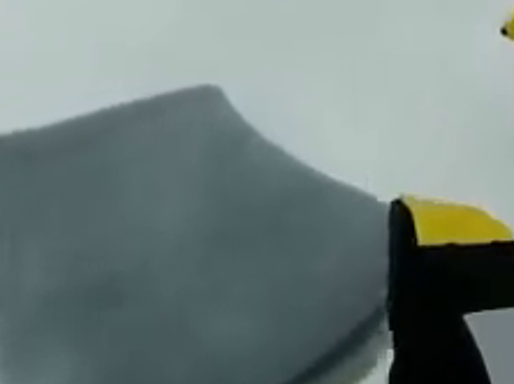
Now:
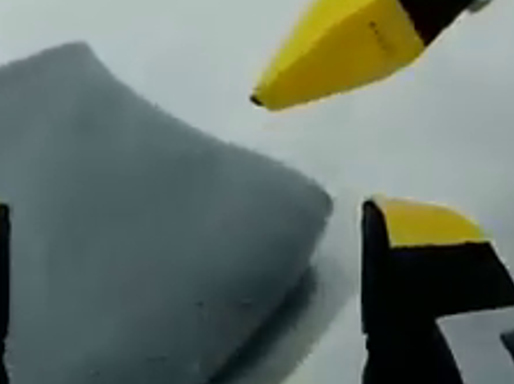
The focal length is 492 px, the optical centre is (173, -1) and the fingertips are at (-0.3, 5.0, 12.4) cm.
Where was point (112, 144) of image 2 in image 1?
[237, 178]
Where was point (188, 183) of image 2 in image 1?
[307, 216]
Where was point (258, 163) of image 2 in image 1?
[368, 203]
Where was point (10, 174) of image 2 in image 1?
[135, 195]
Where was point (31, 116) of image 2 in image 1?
[173, 147]
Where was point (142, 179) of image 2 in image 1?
[269, 208]
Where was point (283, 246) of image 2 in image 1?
[372, 276]
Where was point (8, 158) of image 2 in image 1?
[136, 181]
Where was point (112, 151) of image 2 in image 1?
[236, 184]
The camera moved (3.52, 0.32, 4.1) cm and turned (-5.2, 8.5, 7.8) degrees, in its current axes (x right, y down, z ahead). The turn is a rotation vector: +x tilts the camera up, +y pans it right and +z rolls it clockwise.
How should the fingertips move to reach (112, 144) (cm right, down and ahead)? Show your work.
In image 1: (237, 178)
Lens distortion: too large to triangulate
Depth ≈ 19.9 cm
Right of the camera ≈ -2.6 cm
Down from the camera ≈ 6.1 cm
Offset = (right, down, depth) − fingertips = (-2.6, 6.1, 19.9) − (-0.3, 5.0, 12.4) = (-2.3, 1.1, 7.5) cm
Between the fingers? no
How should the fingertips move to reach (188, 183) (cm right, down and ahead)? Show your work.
In image 1: (307, 216)
Lens distortion: too large to triangulate
Depth ≈ 17.6 cm
Right of the camera ≈ 0.6 cm
Down from the camera ≈ 6.9 cm
Offset = (right, down, depth) − fingertips = (0.6, 6.9, 17.6) − (-0.3, 5.0, 12.4) = (0.9, 1.9, 5.2) cm
Between the fingers? no
